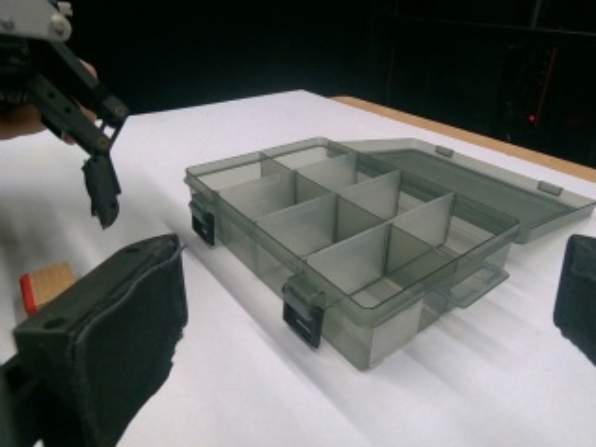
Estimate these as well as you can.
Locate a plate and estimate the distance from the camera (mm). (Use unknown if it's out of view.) unknown
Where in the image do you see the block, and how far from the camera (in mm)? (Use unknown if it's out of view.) (x=47, y=280), 234 mm
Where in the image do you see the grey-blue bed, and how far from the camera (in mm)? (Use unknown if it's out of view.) unknown
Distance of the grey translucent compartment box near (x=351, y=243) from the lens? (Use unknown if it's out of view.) Estimated at 217 mm.
